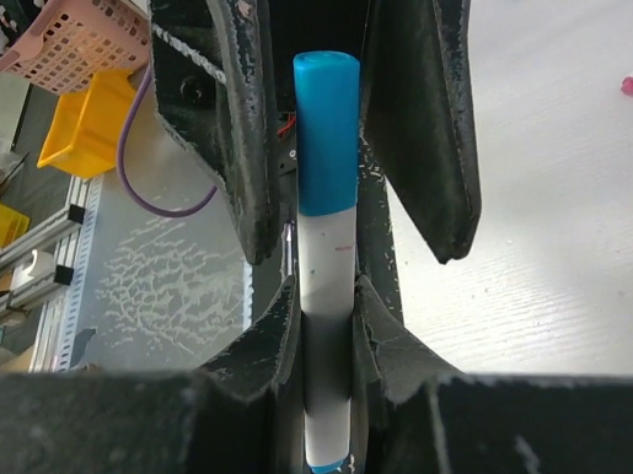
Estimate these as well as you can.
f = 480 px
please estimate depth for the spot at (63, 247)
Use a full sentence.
The estimated depth of the spot at (63, 247) from the camera is 31.7 inches.
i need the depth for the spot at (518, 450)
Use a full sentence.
The distance from the camera to the spot at (518, 450) comes out to 1.2 inches.
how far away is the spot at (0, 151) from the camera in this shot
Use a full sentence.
The depth of the spot at (0, 151) is 162.4 inches.
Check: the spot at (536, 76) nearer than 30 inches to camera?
Yes
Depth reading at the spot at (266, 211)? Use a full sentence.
The distance between the lens and the spot at (266, 211) is 3.1 inches.
